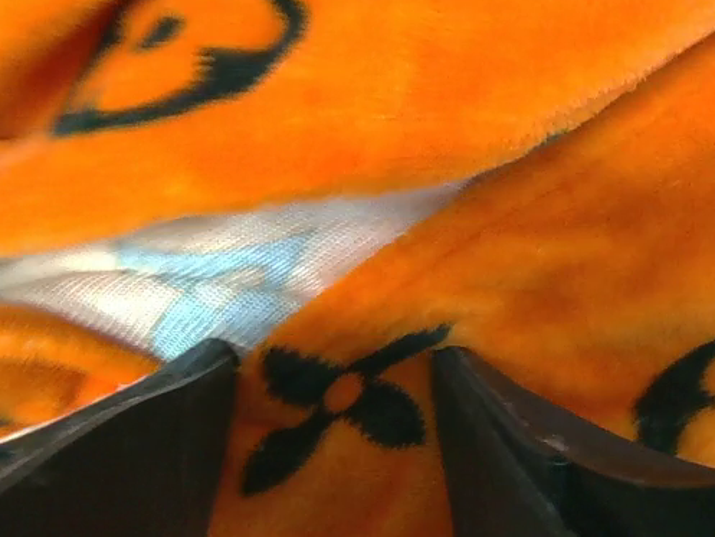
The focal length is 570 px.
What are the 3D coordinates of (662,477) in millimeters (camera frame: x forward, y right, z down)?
(63, 34, 23)

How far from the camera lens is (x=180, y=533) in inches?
3.97

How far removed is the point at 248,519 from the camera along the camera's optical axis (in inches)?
4.88

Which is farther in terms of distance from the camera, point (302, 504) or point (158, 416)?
point (302, 504)

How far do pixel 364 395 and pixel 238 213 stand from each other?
0.05 m

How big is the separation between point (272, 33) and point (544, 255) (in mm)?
74

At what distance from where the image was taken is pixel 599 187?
0.402ft

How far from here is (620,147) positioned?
0.399ft

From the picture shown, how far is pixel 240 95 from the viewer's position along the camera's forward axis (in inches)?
4.53

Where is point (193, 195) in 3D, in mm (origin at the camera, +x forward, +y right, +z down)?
(111, -33, -15)

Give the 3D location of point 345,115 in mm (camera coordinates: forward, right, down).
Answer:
(113, -2, -30)

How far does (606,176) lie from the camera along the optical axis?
12.2 cm

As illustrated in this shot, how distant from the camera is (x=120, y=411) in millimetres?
88

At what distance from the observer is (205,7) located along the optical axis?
11.7 centimetres

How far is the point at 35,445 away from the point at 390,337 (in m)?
0.07

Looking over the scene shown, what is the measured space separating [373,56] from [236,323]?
2.45 inches

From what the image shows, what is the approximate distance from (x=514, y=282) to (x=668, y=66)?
5.5 centimetres

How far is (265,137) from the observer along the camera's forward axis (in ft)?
0.37

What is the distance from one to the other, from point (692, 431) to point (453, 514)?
5.4 centimetres
